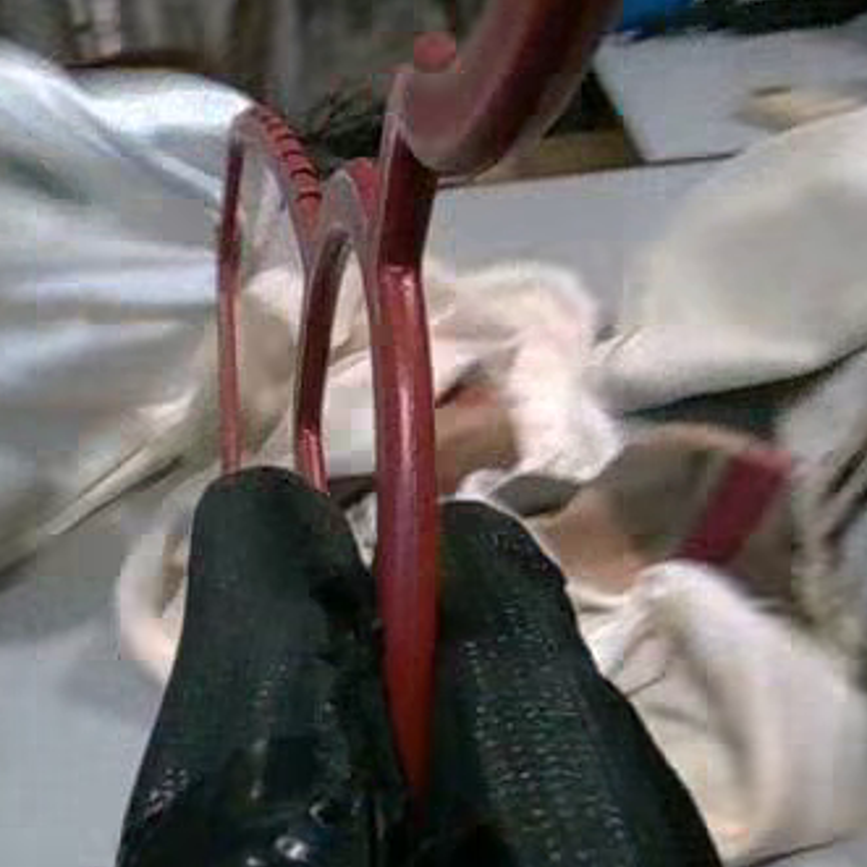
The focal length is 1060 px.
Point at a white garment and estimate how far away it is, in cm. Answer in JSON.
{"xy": [745, 700], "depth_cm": 25.5}
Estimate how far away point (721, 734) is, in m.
0.260
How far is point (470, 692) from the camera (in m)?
0.064
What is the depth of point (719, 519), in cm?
30.9
